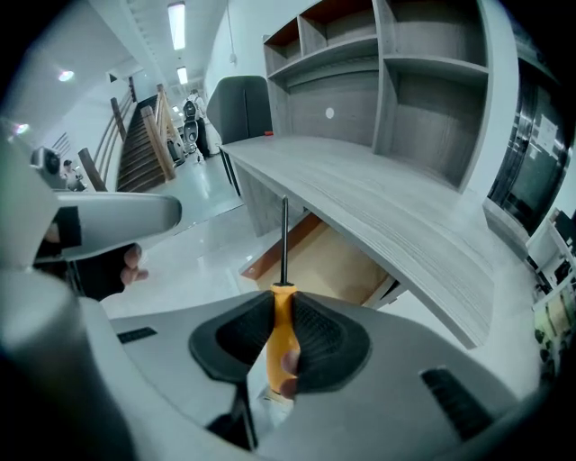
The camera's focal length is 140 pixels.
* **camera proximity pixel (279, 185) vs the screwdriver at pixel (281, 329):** The screwdriver at pixel (281, 329).
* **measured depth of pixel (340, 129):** 18.9 in.
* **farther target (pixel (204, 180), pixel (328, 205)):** Pixel (204, 180).
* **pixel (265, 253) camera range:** 9.9 in.
